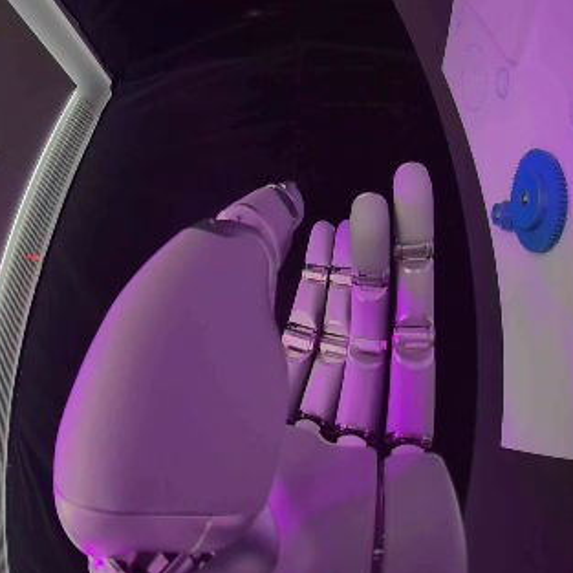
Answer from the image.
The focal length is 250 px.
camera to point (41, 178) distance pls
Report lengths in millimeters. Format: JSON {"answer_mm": 923}
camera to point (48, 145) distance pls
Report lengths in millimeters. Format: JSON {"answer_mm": 932}
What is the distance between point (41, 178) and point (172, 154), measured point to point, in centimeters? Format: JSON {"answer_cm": 90.1}
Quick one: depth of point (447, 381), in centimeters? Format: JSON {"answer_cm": 54.6}
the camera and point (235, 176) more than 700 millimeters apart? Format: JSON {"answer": true}
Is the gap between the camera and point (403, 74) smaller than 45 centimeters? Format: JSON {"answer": false}
